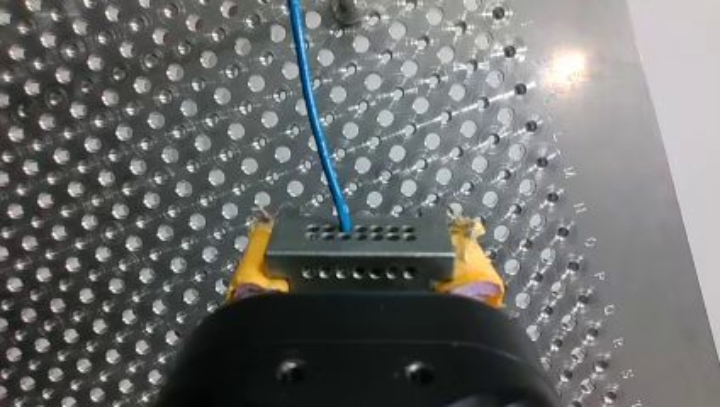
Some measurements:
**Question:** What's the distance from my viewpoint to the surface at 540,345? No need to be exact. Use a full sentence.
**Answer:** In this image, the depth of the surface at 540,345 is roughly 11 inches.

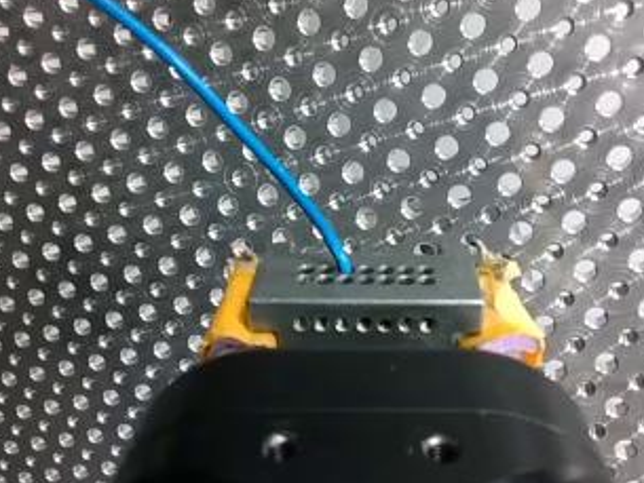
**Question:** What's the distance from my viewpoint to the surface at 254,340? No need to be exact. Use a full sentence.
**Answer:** In this image, the depth of the surface at 254,340 is roughly 5 inches.

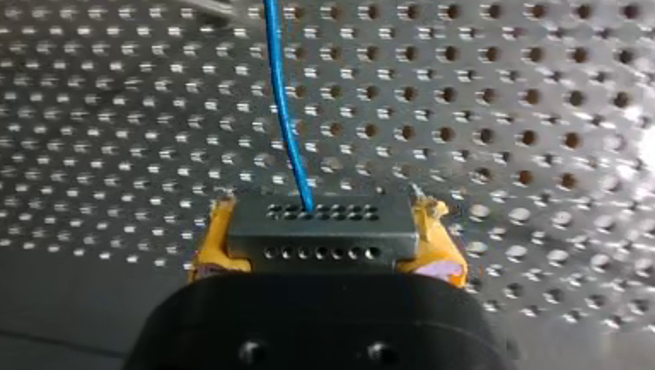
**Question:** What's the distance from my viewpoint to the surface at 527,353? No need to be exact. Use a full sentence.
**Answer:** In this image, the depth of the surface at 527,353 is roughly 11 inches.

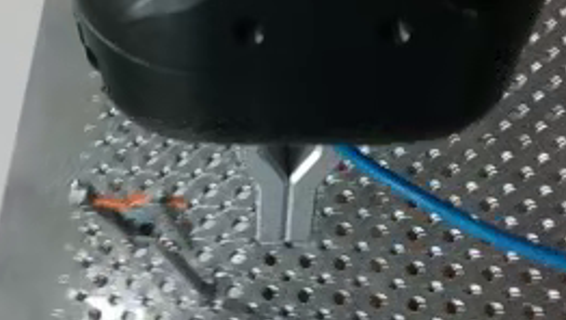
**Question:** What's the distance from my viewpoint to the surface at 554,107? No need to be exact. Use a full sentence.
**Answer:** In this image, the depth of the surface at 554,107 is roughly 16 inches.

